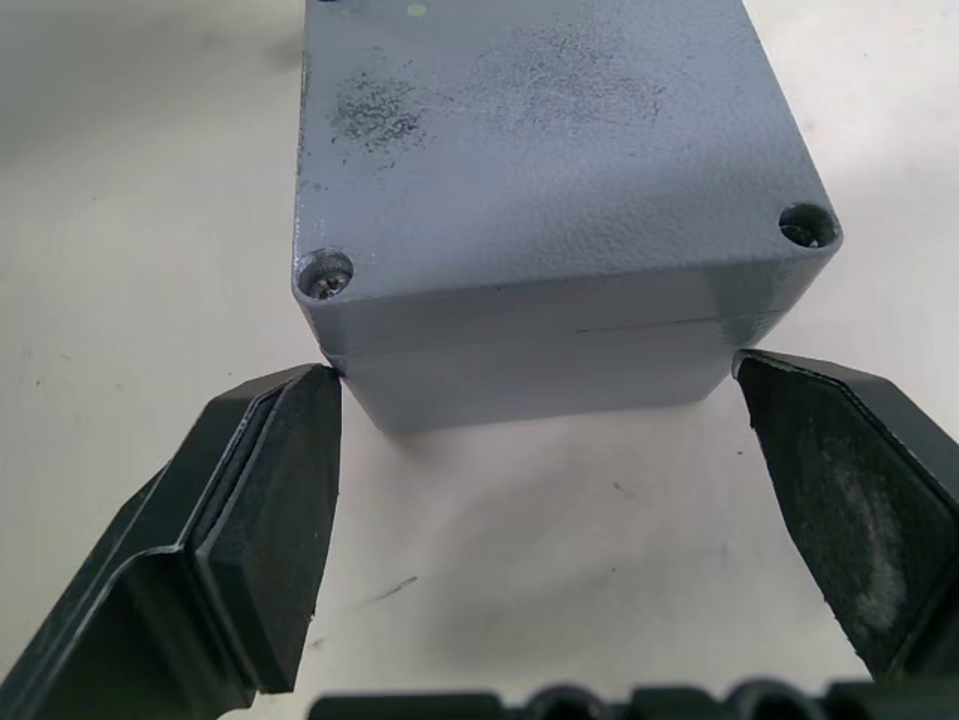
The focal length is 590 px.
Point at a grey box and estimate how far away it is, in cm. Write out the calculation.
Position in the image: (567, 201)
Endpoints: (295, 215), (832, 215)
Apparent size = 832 − 295 = 537 px
Real size ≈ 7.1 cm
Depth = focal length × real size / apparent size = 590 × 7.1 / 537 = 7.8 cm
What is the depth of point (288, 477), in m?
0.072
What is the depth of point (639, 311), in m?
0.081
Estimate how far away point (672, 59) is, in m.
0.087
